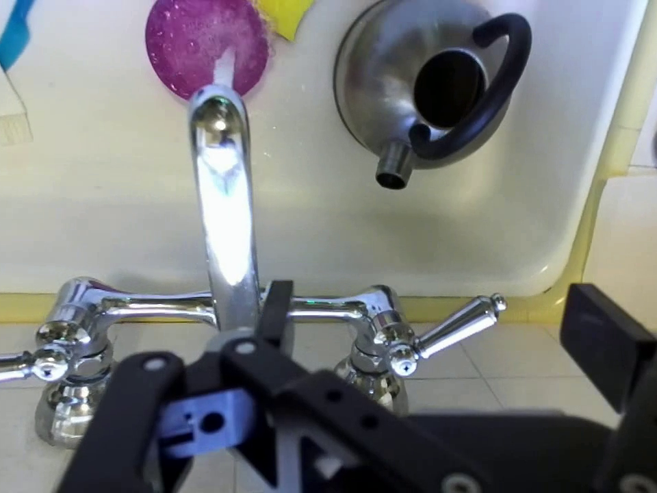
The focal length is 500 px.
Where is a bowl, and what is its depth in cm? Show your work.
Pixel: (192, 51)
Endpoints: (146, 50), (269, 50)
Span in the image = 269 - 146 = 123 px
Actual span ≈ 12.7 cm
Distance = focal length * actual span / span in the image = 500 * 12.7 / 123 = 51.6 cm
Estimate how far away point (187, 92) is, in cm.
54.6
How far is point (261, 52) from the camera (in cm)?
52.8
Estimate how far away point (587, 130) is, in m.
0.51
